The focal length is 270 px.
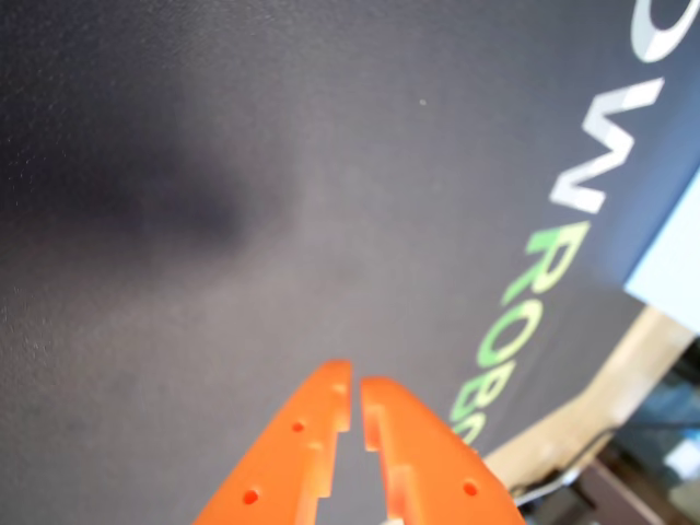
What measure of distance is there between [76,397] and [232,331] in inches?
2.92

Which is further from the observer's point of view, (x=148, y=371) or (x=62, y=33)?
(x=148, y=371)

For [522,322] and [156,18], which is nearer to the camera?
[156,18]

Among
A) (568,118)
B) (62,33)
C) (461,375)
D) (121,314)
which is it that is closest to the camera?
(62,33)

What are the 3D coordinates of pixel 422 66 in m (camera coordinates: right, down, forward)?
(0.039, -0.094, 0.128)

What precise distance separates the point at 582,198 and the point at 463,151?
162 mm

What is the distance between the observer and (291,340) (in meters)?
0.167

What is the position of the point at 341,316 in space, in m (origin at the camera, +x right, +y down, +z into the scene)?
(0.000, 0.036, 0.176)

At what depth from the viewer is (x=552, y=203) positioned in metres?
0.222

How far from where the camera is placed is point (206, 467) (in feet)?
0.600

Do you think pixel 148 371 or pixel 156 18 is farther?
pixel 148 371

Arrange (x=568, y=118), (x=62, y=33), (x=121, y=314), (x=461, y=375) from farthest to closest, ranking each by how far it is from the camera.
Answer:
(x=461, y=375)
(x=568, y=118)
(x=121, y=314)
(x=62, y=33)

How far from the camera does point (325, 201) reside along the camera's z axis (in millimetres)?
137

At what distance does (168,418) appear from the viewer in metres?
0.153

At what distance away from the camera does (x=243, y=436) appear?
18.6 cm

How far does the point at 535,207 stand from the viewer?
21.4 centimetres

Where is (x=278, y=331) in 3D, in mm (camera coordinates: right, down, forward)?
(-38, 42, 160)

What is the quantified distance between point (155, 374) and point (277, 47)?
16.1 centimetres

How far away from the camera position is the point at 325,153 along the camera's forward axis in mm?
127

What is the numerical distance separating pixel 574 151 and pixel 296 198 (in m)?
0.221

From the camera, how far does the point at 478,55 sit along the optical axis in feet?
0.453

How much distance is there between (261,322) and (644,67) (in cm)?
33.6

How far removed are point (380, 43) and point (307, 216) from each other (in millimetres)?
82
